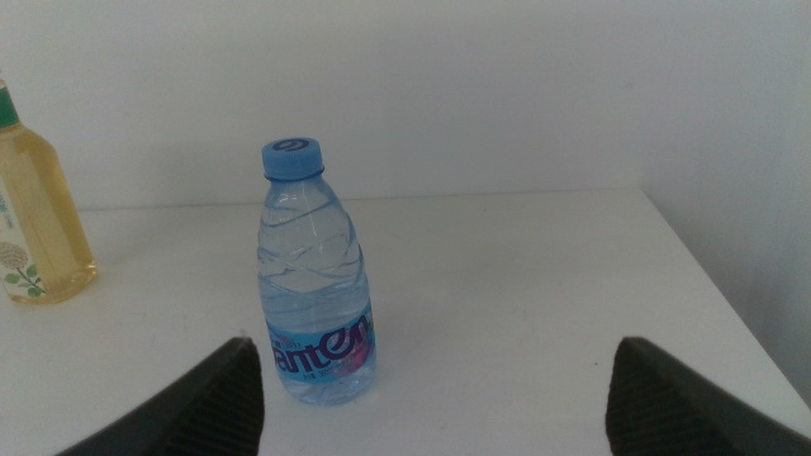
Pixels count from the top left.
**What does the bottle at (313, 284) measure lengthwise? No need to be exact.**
7 inches

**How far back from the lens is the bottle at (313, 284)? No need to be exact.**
13 inches

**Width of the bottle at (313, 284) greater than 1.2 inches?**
yes

